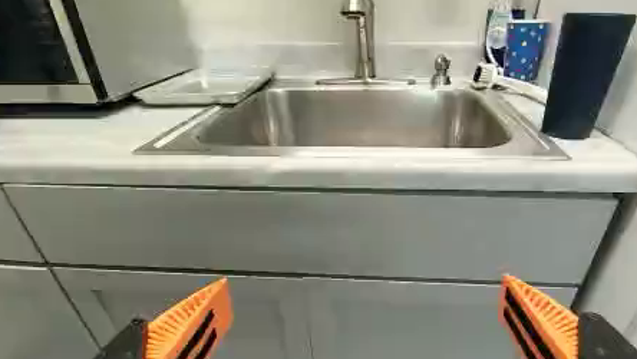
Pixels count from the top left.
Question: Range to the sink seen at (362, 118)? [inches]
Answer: 34.8

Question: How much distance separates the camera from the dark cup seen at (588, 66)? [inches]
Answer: 18.4

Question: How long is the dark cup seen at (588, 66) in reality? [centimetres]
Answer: 16.7

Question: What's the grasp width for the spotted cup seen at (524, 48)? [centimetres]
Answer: 8.0

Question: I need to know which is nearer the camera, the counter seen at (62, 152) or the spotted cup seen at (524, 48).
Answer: counter

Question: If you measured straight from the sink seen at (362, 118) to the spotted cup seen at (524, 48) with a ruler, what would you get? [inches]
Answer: 15.9

